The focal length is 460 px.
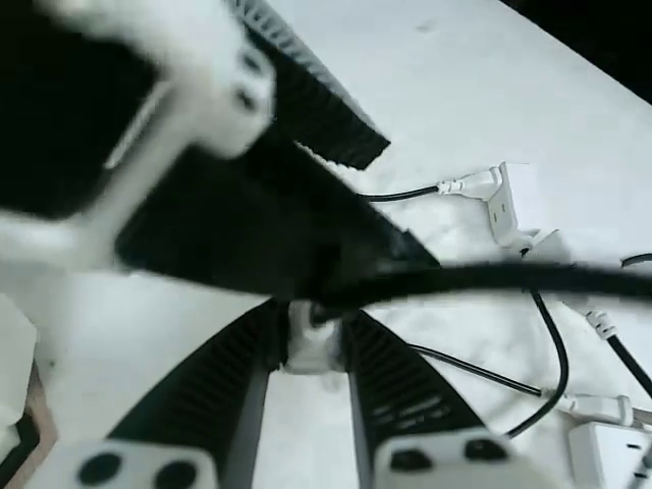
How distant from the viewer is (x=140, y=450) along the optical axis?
0.075 meters

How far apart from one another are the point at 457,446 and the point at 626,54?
0.468m

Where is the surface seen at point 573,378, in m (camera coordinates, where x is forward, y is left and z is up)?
(0.245, -0.133, -0.074)

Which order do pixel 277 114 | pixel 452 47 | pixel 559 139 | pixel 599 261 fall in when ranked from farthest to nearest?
pixel 452 47, pixel 559 139, pixel 599 261, pixel 277 114

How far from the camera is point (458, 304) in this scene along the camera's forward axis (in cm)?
26.5

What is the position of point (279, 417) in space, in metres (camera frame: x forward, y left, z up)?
(0.213, 0.019, -0.082)

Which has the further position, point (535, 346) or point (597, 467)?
point (535, 346)

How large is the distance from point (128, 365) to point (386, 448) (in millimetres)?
170

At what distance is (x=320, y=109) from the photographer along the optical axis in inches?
4.52

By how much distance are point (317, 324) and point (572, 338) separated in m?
0.204

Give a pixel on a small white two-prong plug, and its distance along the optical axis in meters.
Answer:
[309, 344], 0.120 meters

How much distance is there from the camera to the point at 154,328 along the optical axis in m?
0.227

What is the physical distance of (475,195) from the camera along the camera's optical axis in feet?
0.979

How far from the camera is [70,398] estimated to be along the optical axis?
202mm

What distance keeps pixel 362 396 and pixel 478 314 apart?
0.613ft

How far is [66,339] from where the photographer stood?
8.56 inches

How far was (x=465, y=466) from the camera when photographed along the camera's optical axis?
74mm

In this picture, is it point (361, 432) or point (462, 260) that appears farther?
point (462, 260)
